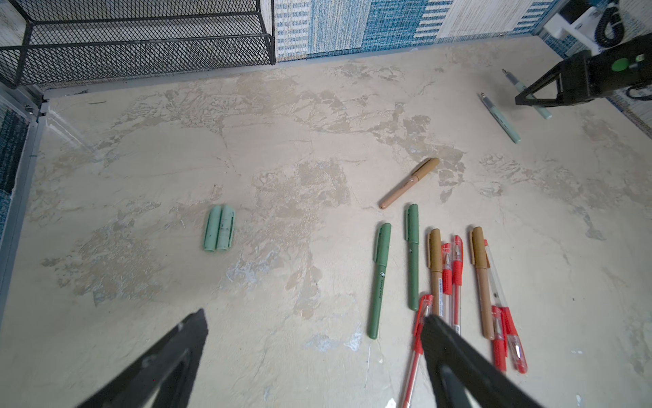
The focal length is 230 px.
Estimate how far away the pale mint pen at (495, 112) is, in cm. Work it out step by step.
True size ≈ 12.0 cm
Edge pixels: (480, 93), (519, 142)
Size in the image = √((519 − 480)² + (142 − 93)²) = 63 px
Depth = focal length × true size / size in the image = 230 × 12.0 / 63 = 43.8 cm
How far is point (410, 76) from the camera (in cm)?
48.9
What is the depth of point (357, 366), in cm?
25.7
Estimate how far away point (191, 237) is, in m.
0.30
